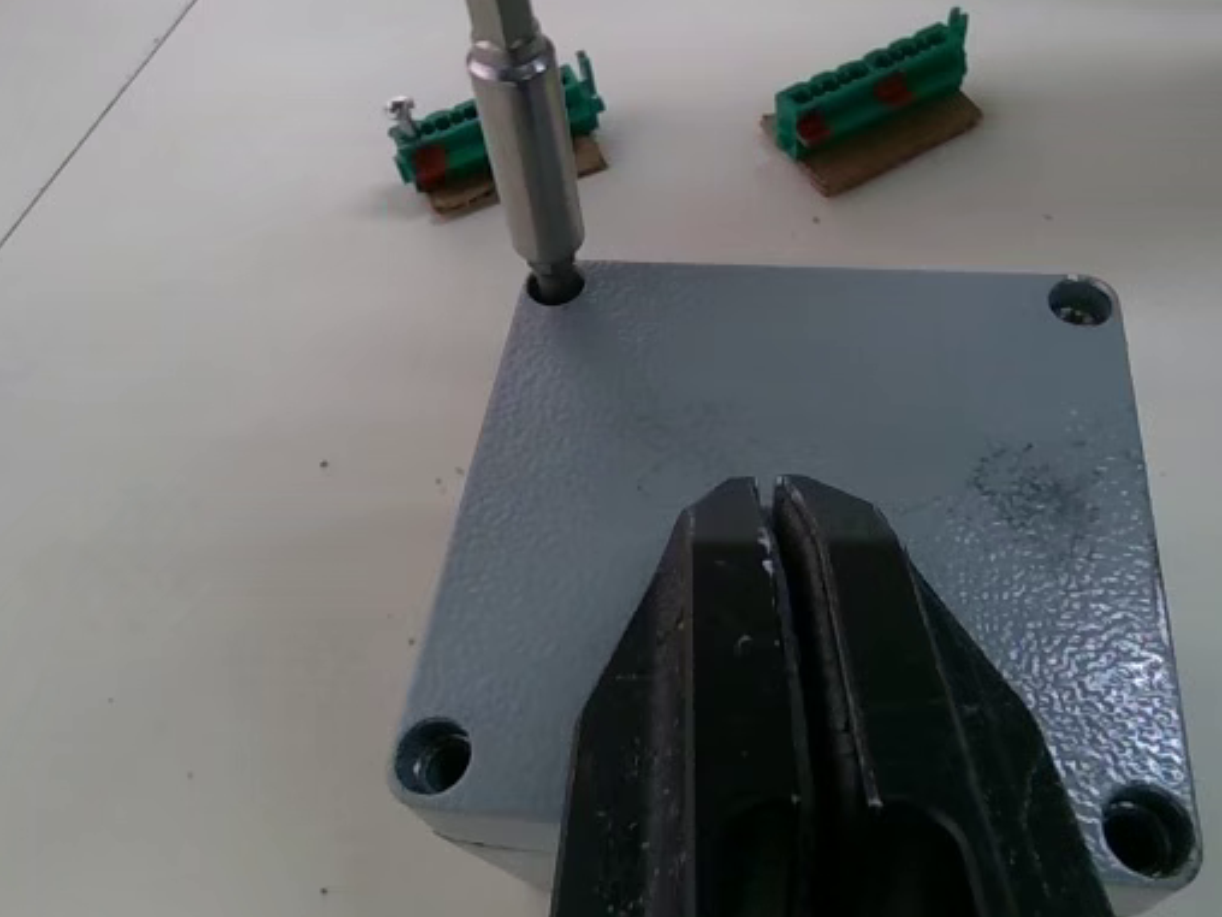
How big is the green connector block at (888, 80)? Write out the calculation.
Actual size: about 4.7 cm
Edge pixels: (775, 134), (963, 46)
Size in the image = sqrt((963 - 775)^2 + (134 - 46)^2) = 208 px
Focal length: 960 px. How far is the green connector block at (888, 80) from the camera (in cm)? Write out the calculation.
Distance = focal length * actual size / size in the image = 960 * 4.7 / 208 = 21.7 cm
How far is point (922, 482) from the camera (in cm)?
10.5
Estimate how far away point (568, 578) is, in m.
0.101
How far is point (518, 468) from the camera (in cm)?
10.9
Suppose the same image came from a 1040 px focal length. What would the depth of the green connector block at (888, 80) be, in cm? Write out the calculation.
Distance = focal length * actual size / size in the image = 1040 * 4.7 / 208 = 23.5 cm
